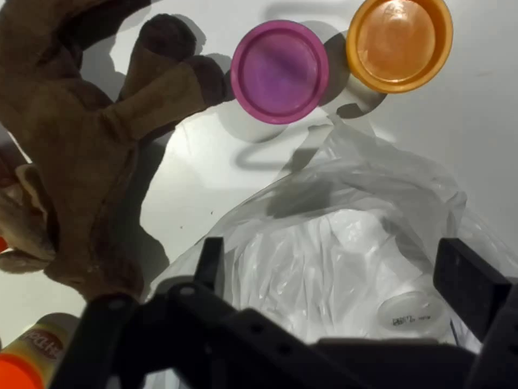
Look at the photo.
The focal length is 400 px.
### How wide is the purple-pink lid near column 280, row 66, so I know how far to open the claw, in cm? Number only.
4.9

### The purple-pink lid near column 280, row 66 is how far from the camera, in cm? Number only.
20.2

